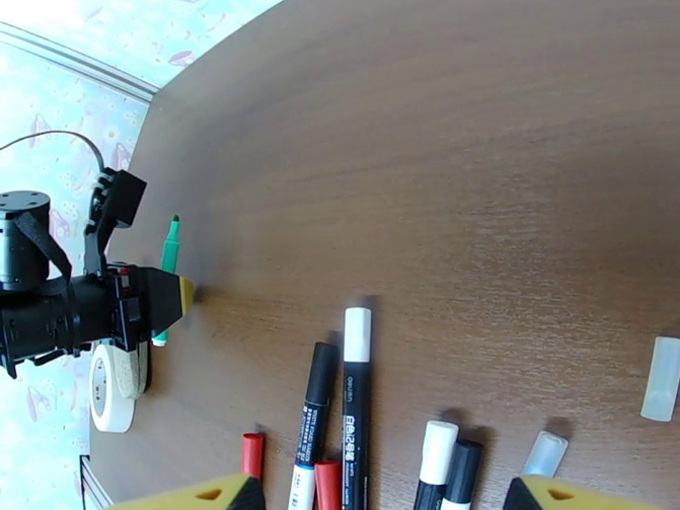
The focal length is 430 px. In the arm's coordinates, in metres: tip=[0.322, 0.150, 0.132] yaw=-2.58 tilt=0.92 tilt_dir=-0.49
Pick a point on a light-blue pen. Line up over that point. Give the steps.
Light-blue pen: pixel (550, 447)
Spot straight below the gripper: (534, 440)
Gap right in the picture ≈ 0.008 m
Gap up in the picture ≈ -0.004 m
Picture right, in the arm's axes = (cos(yaw), sin(yaw)) = (cos(-2.58), sin(-2.58)) = (-0.846, -0.533)
Picture up, in the arm's axes = (-sin(yaw), cos(yaw)) = (0.533, -0.846)
Move = gap right × picture right + gap up × picture up = 0.008 × (-0.846, -0.533) + (-0.004) × (0.533, -0.846) = (-0.009, -0.001) m
Goal = tip + move = (0.322, 0.150) + (-0.009, -0.001) = (0.313, 0.149) m
Length of the move = √((-0.009)² + (-0.001)²) = 0.009 m
Lined up before moving (within 0.02 m)? 0.009 < 0.02, so yes
